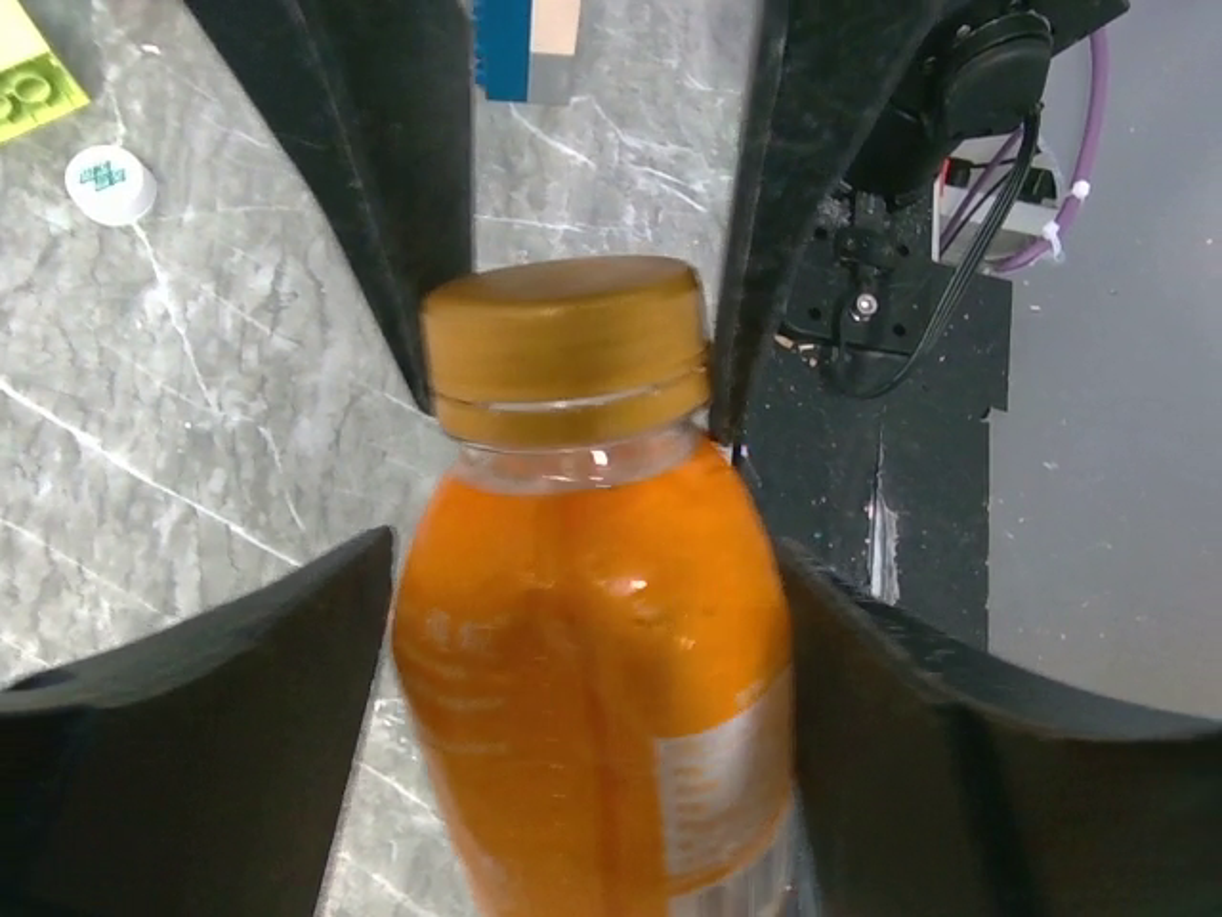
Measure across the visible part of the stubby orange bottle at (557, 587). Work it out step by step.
True size ≈ 5.4 cm
Endpoints: (401, 587), (779, 587)
Size in the image = 779 − 401 = 378 px
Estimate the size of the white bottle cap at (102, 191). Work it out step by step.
True size ≈ 3.0 cm
Endpoints: (83, 211), (136, 158)
Size in the image = √((136 − 83)² + (211 − 158)²) = 75 px
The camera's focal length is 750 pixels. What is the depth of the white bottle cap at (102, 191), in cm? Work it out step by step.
Distance = focal length × true size / size in the image = 750 × 3.0 / 75 = 30.0 cm
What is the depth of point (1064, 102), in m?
0.39
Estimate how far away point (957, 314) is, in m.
0.35
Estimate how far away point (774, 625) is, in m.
0.11
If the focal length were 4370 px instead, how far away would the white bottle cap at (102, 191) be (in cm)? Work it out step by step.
Distance = focal length × true size / size in the image = 4370 × 3.0 / 75 = 174.8 cm
